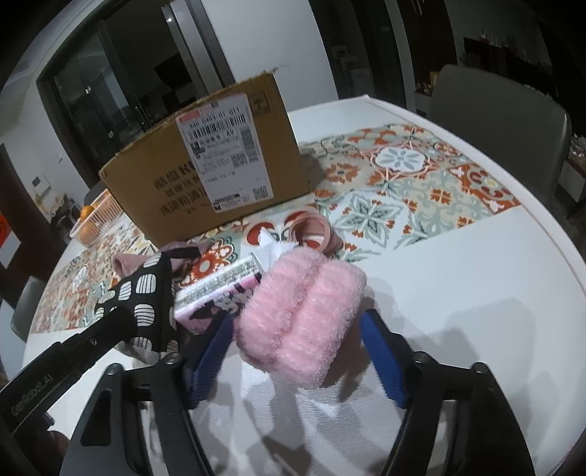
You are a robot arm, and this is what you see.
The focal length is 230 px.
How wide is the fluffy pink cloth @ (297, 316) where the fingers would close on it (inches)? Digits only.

2.0

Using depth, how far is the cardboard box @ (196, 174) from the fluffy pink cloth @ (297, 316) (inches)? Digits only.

7.6

